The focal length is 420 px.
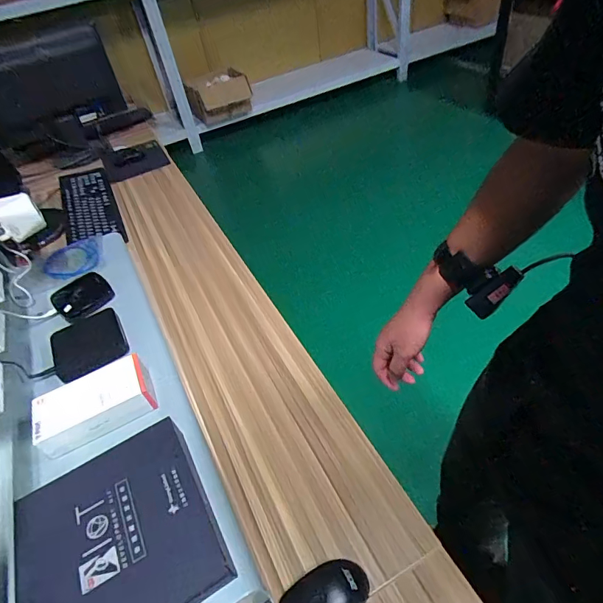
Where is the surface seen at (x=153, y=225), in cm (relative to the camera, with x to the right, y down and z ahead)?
(-45.0, -23.3, 127.2)

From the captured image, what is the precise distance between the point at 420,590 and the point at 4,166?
1634 mm

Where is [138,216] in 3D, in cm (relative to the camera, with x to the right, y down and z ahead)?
(-49.8, -26.0, 127.2)

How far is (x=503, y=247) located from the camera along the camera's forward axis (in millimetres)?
480

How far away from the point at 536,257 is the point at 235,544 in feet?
1.57

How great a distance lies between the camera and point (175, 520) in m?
0.46

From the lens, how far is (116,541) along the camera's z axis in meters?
0.45

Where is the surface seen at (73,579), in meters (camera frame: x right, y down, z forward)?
(-0.238, 0.290, 0.435)

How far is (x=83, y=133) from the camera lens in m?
1.53

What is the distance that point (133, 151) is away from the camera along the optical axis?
1557 millimetres

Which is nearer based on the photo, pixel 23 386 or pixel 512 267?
pixel 512 267

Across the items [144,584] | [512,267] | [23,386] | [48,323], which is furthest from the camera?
[48,323]

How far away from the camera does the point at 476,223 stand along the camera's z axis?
1.536ft

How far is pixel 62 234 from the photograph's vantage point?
1153 mm

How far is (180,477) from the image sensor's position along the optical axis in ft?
1.61

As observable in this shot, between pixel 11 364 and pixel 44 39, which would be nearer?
pixel 11 364

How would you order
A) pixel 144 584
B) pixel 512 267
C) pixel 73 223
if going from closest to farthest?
pixel 144 584 < pixel 512 267 < pixel 73 223

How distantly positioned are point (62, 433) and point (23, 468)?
9.1 centimetres

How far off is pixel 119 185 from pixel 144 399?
3.099 ft

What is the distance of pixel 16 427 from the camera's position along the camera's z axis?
613 millimetres

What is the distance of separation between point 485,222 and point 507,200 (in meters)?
0.03

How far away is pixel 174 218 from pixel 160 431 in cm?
88.6

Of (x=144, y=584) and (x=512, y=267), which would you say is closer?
(x=144, y=584)
